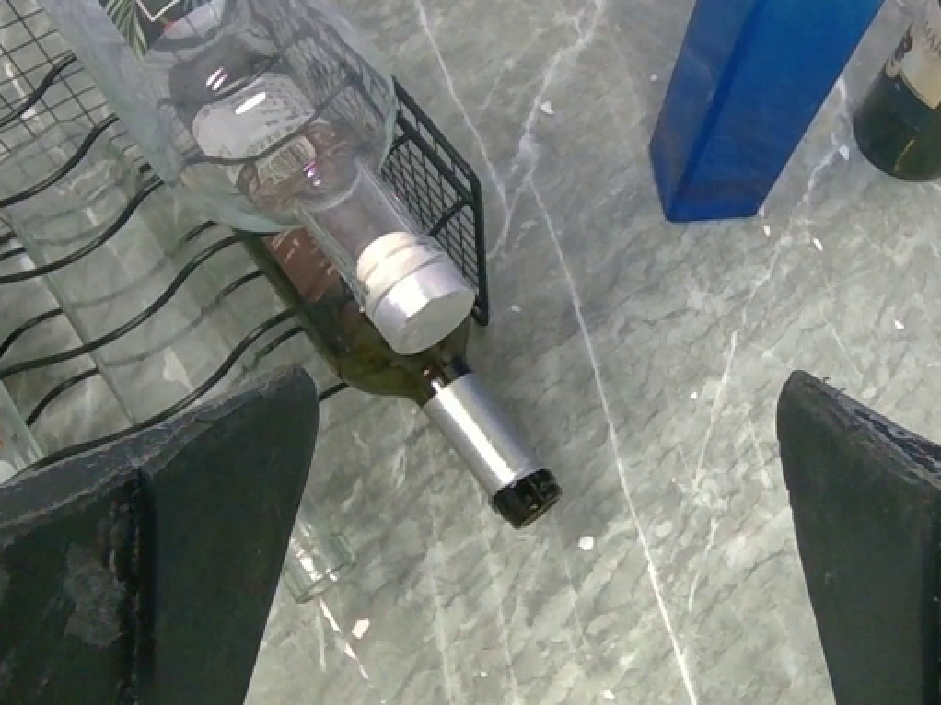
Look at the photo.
In the direction the gripper is pointing, how far off is the black cap at pixel x=531, y=496 (centimetres)? Answer: 6.7
How far past the fingertips, in the pointing direction, is the dark bottle at pixel x=429, y=378 (centimetres)? Answer: 11.5
Whether the dark bottle at pixel x=429, y=378 is to the gripper's right. Answer: No
how far left or right do the fingers have to go to be in line with the black cap at pixel x=531, y=496
(in centimetres) Answer: 1.4 left
